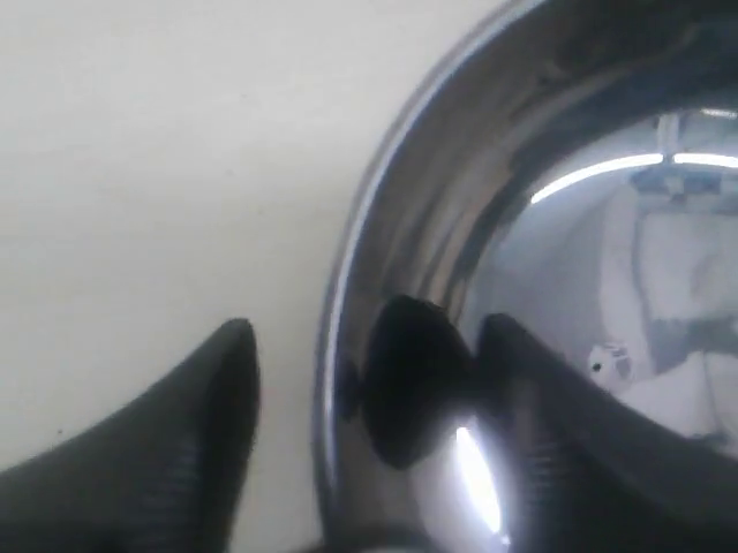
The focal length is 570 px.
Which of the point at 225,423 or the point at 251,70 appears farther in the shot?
the point at 251,70

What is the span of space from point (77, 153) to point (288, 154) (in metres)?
0.054

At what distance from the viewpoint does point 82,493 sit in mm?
60

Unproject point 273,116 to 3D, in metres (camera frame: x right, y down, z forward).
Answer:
(-0.025, -0.036, 0.155)

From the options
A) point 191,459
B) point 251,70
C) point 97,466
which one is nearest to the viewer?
point 97,466

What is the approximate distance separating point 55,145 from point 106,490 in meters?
0.115

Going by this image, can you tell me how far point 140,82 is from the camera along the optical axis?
6.05 inches

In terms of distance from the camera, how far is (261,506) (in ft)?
0.445

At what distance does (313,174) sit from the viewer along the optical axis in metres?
0.152

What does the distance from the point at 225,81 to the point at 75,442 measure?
108 mm

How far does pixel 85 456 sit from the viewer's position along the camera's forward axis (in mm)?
70

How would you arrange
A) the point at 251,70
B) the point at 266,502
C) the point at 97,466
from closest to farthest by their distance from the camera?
the point at 97,466 → the point at 266,502 → the point at 251,70

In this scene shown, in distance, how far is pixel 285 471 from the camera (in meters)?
0.137

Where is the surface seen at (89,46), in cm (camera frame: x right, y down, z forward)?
(-7.5, -5.5, 15.5)

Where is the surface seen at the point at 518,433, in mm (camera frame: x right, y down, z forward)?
(26, 31, 98)

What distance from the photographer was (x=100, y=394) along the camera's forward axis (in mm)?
138

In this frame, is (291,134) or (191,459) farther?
(291,134)

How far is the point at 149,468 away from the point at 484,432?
6.9cm

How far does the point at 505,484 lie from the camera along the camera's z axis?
104 millimetres

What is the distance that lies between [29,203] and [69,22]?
51 mm

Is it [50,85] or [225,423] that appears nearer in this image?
[225,423]

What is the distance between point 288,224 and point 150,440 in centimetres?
8.0

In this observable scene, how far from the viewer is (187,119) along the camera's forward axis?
0.501 ft
